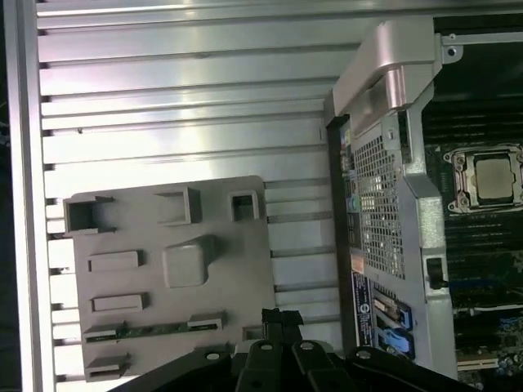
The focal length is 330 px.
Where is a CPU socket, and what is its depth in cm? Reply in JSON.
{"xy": [487, 173], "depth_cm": 35.5}
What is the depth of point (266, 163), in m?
0.375
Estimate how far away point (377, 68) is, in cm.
21.8
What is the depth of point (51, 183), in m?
0.367
